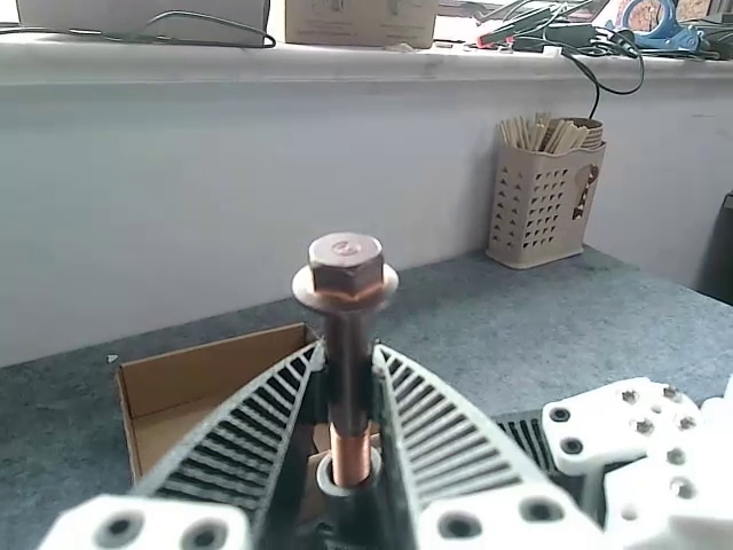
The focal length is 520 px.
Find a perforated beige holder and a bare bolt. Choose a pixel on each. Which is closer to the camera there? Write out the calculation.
Perforated beige holder: at (543, 189), depth ≈ 66.1 cm
Bare bolt: at (345, 260), depth ≈ 9.8 cm
Compare the depths: 9.8 < 66.1
Closer to the camera: bare bolt
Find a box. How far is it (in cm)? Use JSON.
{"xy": [314, 22], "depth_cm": 53.4}
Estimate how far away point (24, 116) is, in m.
0.40
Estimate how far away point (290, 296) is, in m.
0.60
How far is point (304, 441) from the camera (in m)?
0.11
